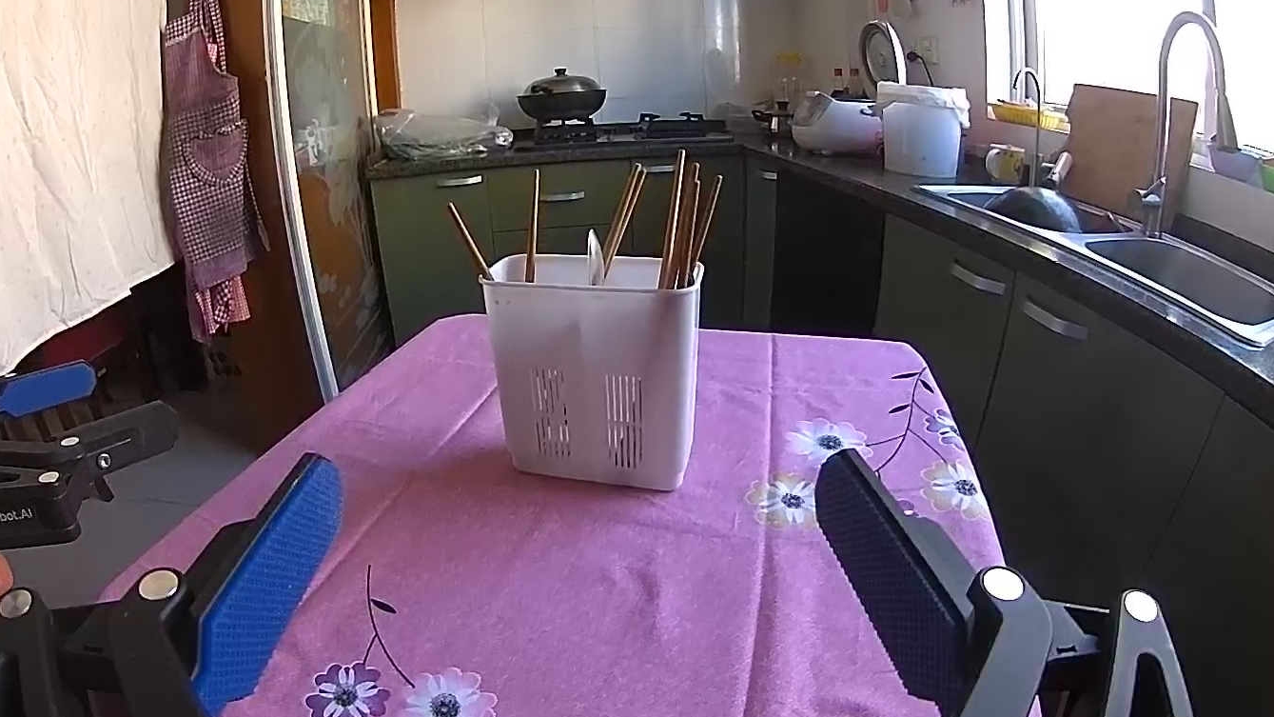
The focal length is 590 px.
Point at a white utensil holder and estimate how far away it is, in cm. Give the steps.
Position in the image: (595, 366)
Edge pixels: (495, 365), (695, 376)
Apparent span = sqrt((695 - 495)**2 + (376 - 365)**2) = 200 px
Physical span ~ 13.8 cm
Depth = focal length * physical span / apparent span = 590 * 13.8 / 200 = 40.7 cm
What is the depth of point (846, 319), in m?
1.290
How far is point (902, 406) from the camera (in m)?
0.474
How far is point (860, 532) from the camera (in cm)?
8.8
